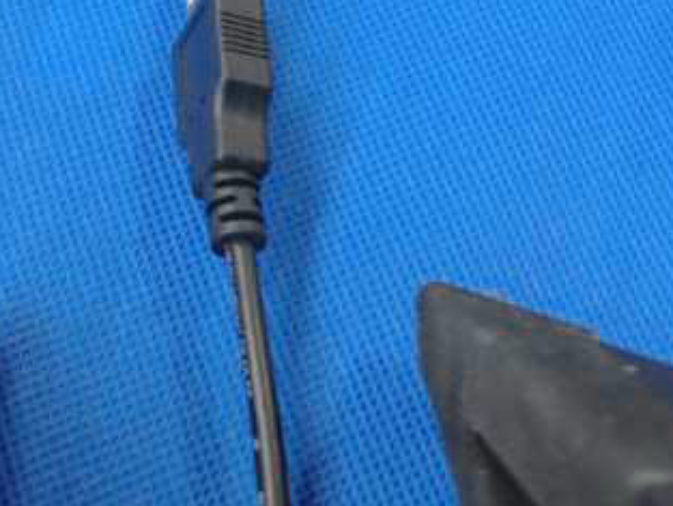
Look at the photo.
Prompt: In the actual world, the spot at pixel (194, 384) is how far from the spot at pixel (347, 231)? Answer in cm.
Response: Straight line: 2.9 centimeters.

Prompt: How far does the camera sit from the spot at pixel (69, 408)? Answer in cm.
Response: About 16.1 centimeters from the camera.

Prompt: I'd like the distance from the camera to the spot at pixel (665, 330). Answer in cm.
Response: I'd say 17.9 centimeters.

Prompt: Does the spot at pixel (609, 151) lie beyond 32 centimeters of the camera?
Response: nope

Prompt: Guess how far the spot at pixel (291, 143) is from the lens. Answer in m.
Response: Approximately 0.183 meters.

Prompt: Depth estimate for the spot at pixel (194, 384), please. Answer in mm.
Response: Looks like 165 millimeters.

